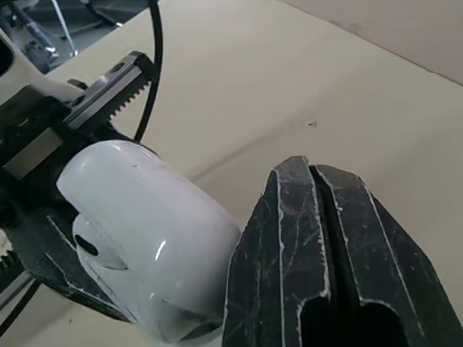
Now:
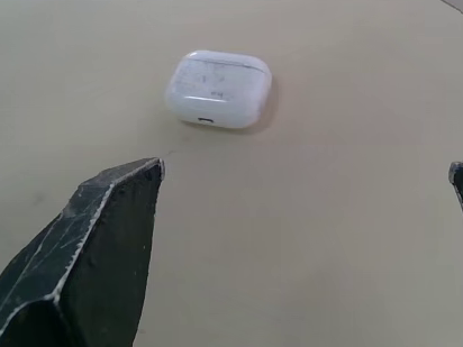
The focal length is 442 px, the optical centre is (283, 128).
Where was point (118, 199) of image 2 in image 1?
on the gripper
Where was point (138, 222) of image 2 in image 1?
on the gripper
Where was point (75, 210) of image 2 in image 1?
on the gripper
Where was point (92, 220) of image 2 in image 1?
on the gripper
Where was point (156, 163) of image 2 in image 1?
on the gripper
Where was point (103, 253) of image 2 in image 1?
on the gripper
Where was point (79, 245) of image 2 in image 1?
on the gripper
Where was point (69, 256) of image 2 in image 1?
on the gripper
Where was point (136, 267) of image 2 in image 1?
on the gripper
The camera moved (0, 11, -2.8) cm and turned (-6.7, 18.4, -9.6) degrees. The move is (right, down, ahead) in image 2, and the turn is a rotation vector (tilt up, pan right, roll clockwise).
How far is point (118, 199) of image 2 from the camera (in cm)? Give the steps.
In image 1: it moves with the camera, so can't triangulate
Depth ≈ 7.5 cm
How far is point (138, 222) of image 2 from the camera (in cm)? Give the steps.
In image 1: it moves with the camera, so can't triangulate
Depth ≈ 8.5 cm
